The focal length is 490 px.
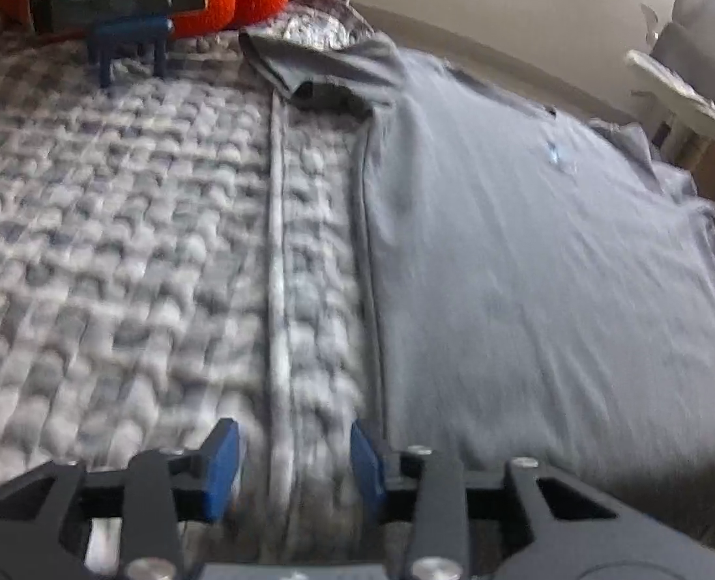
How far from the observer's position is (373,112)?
1.265 feet

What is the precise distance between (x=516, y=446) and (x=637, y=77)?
5.772 feet

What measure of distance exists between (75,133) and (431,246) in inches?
10.70

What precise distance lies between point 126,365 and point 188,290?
0.06 m

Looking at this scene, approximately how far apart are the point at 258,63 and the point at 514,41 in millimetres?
2043

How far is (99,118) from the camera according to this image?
0.33m

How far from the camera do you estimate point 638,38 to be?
6.179ft

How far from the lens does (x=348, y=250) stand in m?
0.28

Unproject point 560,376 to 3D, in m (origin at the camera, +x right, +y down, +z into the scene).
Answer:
(0.117, 0.047, 0.260)

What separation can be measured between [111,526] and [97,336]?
3.83 inches

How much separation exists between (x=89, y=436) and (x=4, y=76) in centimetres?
35.1

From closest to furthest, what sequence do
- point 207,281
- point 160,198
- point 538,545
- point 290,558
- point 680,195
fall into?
point 538,545 → point 290,558 → point 207,281 → point 160,198 → point 680,195

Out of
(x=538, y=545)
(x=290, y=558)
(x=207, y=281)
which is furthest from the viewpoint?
(x=207, y=281)

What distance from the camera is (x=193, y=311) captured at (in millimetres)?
236

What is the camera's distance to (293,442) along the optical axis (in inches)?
7.47

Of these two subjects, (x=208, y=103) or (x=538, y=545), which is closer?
(x=538, y=545)

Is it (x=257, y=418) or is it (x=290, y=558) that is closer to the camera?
(x=290, y=558)

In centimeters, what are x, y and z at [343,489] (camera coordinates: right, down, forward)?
(-0.4, 8.1, 18.7)

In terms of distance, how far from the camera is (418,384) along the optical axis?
22.8 cm

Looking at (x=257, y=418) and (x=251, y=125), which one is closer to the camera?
(x=257, y=418)

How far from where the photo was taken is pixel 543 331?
0.912ft

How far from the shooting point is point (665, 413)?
27.1 cm

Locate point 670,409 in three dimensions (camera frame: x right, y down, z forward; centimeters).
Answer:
(21.4, 7.5, 27.5)
